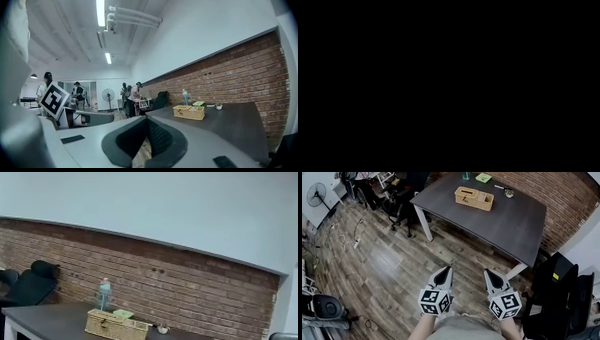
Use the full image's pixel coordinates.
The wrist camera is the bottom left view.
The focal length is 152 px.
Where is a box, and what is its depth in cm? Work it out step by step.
Position in the image: (116, 325)
Edge pixels: (86, 319), (147, 336)
Size in the image = sqrt((147 - 86)**2 + (336 - 319)**2) = 63 px
Physical size ~ 31.9 cm
Depth = focal length * physical size / size in the image = 152 * 31.9 / 63 = 77.0 cm
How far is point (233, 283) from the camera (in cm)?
127.7
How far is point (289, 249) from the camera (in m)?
1.13
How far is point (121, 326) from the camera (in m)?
0.73
